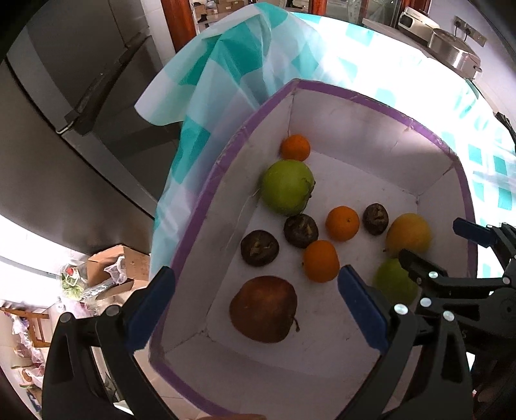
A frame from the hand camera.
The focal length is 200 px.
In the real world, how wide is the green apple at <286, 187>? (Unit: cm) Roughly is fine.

Approximately 6 cm.

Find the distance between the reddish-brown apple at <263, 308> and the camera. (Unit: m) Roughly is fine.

It's about 0.15 m away.

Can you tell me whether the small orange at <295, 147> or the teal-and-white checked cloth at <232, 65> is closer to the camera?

The teal-and-white checked cloth sits closer.

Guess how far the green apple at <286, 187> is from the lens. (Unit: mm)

The green apple at <286, 187> sits about 201 mm away.

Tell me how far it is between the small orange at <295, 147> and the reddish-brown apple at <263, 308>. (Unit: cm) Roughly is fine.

About 20 cm.

